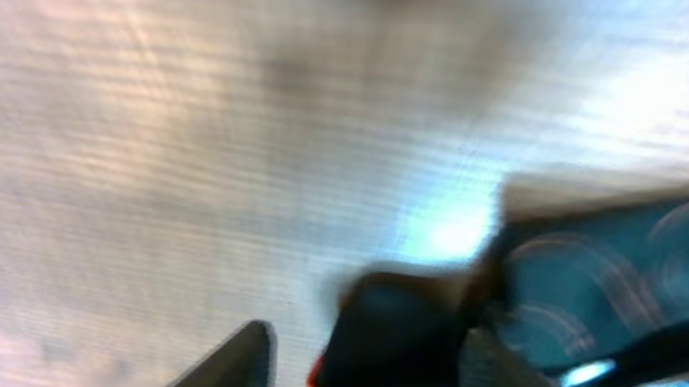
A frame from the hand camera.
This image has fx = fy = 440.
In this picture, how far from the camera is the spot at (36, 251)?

Approximately 18.9 centimeters

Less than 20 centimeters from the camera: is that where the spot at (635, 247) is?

Yep

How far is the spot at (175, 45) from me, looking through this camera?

Approximately 13.7 centimeters

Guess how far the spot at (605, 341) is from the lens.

Approximately 13.6 centimeters

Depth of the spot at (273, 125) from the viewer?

Approximately 14.2 centimeters

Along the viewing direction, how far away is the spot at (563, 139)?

Approximately 12.5 centimeters

